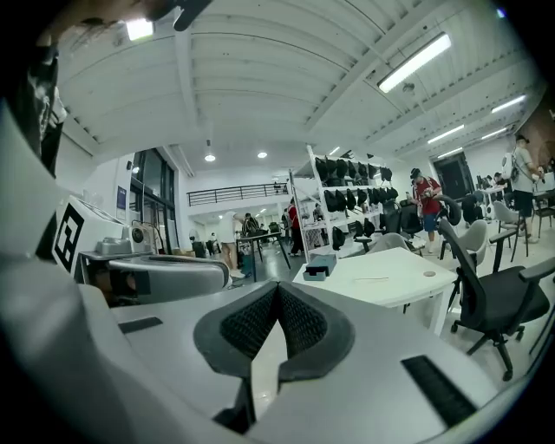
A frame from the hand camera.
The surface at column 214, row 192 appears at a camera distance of 666 cm.
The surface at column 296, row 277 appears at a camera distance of 82 cm.
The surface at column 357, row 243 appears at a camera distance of 165 cm.
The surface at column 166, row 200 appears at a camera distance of 464 cm.
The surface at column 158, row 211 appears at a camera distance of 388 cm.
